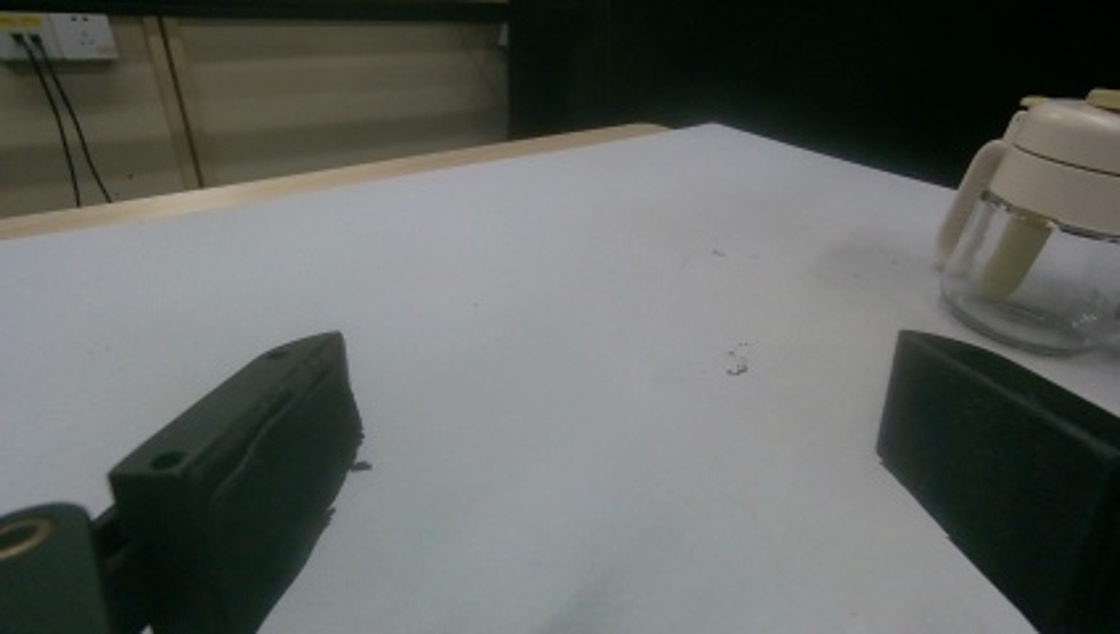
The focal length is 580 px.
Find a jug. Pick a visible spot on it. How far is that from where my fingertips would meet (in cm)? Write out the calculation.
Where the fingertips would meet: pixel (609, 355), depth ≈ 11.4 cm
Jug: pixel (1028, 239), depth ≈ 29.0 cm
Ahead = object depth - fingertip depth = 29.0 - 11.4 = 17.6 cm
Right of the fingertips ≈ 22.9 cm
Down from the fingertips ≈ -4.8 cm
Total distance = sqrt(ahead^2 + right^2 + down^2) = sqrt(17.6^2 + 22.9^2 + (-4.8)^2) = 29.3 cm
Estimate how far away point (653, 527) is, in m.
0.187
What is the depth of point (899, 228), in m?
0.444
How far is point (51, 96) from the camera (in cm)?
109.1
